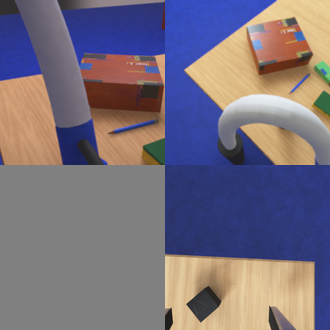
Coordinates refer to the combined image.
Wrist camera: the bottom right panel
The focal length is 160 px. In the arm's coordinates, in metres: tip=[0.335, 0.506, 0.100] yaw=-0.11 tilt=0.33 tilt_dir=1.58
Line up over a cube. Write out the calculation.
Cube: pixel (204, 304)
Going straight down, the gripper lands at: (224, 306)
Error right in the image ≈ -0.014 m
Error up in the image ≈ 0.008 m
Image right, in the arm's axes = (cos(yaw), sin(yaw)) = (cos(-0.11), sin(-0.11)) = (0.994, -0.110)
Image up, in the arm's axes = (-sin(yaw), cos(yaw)) = (0.110, 0.994)
Move = error right · image right + error up · image up = -0.014 · (0.994, -0.110) + 0.008 · (0.110, 0.994) = (-0.013, 0.009) m
New position = tip + move = (0.335, 0.506) + (-0.013, 0.009) = (0.322, 0.515) m
Distance to move = √((-0.013)² + 0.009²) = 0.016 m
Lined up to begin with (within 0.02 m)? 0.016 < 0.02, so yes
